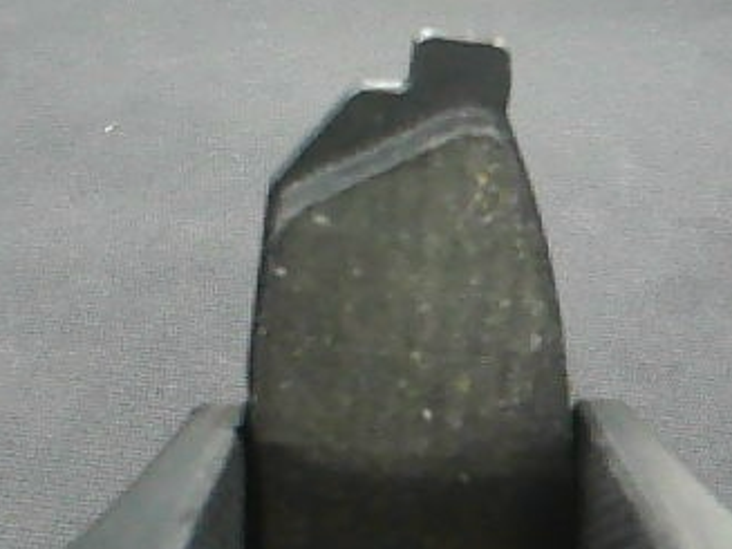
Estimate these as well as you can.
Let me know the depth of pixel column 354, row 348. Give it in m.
0.120m
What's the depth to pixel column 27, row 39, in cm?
67.3cm
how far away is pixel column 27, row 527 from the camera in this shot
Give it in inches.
16.1in
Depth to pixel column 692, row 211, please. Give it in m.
0.497m
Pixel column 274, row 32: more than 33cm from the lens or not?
yes
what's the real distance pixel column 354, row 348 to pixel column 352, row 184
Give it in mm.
18mm
